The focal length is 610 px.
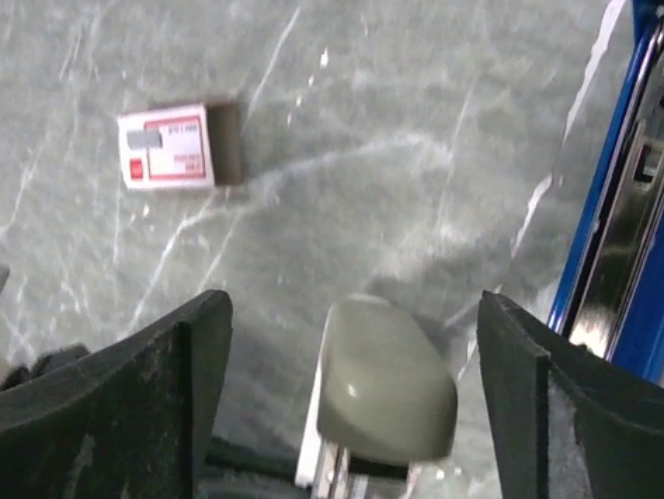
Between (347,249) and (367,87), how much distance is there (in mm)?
64

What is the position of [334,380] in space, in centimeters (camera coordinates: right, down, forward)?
(0.1, 2.7, 13.0)

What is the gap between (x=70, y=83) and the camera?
0.361 meters

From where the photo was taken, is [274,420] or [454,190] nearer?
[454,190]

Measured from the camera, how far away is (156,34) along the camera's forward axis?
303mm

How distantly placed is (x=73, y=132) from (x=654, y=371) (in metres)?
0.330

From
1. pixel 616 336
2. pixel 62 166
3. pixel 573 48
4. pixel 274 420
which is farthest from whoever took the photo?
pixel 62 166

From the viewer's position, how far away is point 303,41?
244 mm

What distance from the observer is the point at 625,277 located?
6.05 inches

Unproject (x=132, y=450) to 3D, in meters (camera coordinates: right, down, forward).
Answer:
(-0.030, 0.030, 0.096)

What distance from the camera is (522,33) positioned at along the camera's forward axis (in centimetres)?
18.7

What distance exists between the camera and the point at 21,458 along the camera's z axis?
0.219 feet

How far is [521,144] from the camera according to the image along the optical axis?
7.63 inches

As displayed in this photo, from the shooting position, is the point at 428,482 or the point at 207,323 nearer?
the point at 207,323

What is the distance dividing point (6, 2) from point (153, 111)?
0.607 feet

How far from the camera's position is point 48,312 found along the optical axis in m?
0.425

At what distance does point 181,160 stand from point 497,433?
0.203 m
